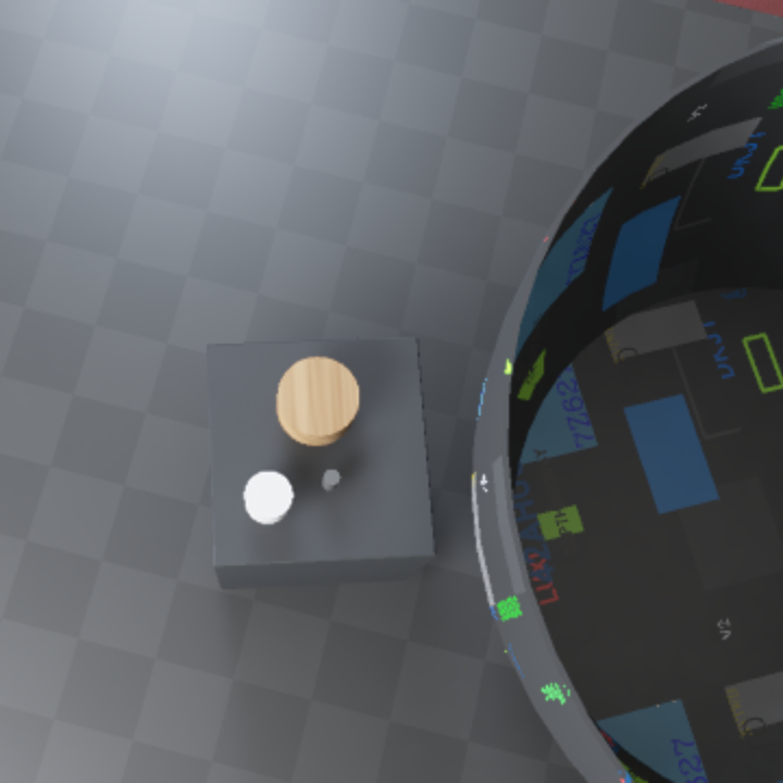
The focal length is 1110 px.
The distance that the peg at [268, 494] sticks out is 0.9 centimetres.
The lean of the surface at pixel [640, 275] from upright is 26 degrees.
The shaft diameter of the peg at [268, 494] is 1.3 centimetres.
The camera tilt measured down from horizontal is 73 degrees.
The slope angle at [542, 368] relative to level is 63 degrees.
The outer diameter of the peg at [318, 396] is 2.3 centimetres.
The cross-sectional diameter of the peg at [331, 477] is 0.4 centimetres.
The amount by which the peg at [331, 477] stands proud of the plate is 0.9 centimetres.
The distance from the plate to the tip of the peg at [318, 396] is 1.2 centimetres.
